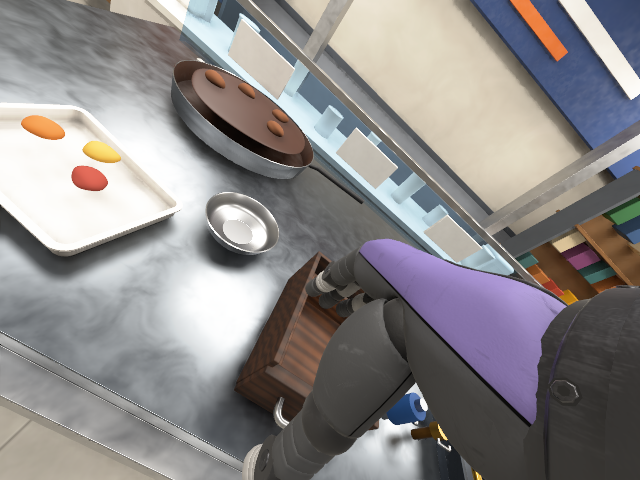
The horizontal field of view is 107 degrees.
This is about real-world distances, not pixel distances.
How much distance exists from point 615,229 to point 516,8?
221.1 centimetres

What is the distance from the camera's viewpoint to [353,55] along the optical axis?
2459 millimetres

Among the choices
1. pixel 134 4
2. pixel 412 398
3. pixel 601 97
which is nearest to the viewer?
pixel 412 398

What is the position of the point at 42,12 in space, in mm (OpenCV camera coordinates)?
(-730, -598, 630)

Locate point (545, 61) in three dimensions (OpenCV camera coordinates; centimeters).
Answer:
(195.5, -154.8, 207.5)

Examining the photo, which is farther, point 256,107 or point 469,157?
point 469,157

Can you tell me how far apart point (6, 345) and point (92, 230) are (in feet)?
0.582

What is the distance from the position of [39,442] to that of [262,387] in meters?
0.961

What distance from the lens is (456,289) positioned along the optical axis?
6.4 cm

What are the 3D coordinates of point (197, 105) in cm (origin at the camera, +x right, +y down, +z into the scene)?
(-41.6, -45.7, 81.3)

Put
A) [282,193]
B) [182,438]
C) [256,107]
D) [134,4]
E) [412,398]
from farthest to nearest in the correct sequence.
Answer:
[134,4], [256,107], [282,193], [412,398], [182,438]

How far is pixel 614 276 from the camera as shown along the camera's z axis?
8.303 ft

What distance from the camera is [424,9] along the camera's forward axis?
2.162m

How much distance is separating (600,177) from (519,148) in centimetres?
88.8

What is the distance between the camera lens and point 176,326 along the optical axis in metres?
0.394

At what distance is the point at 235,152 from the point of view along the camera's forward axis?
0.724m

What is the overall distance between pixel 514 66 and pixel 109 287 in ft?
10.794

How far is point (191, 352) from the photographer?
0.385 metres

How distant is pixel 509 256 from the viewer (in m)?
1.221

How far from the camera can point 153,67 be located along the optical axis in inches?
31.27

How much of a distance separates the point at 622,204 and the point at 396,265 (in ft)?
10.996

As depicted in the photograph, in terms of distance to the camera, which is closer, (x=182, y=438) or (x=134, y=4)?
(x=182, y=438)
